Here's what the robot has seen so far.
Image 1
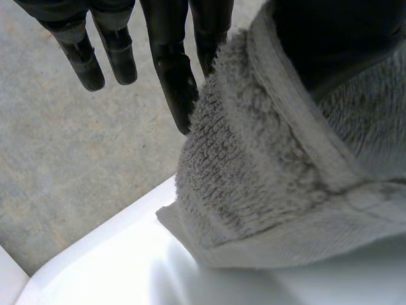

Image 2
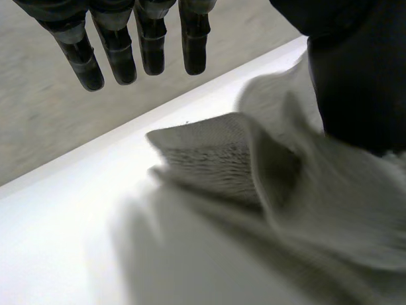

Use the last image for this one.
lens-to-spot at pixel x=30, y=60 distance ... 537 mm.
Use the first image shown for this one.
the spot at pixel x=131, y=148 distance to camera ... 618 mm.
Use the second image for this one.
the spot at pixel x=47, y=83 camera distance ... 559 mm.
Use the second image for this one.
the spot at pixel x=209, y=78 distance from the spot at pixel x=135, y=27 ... 231 mm.
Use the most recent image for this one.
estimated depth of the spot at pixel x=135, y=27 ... 620 mm.
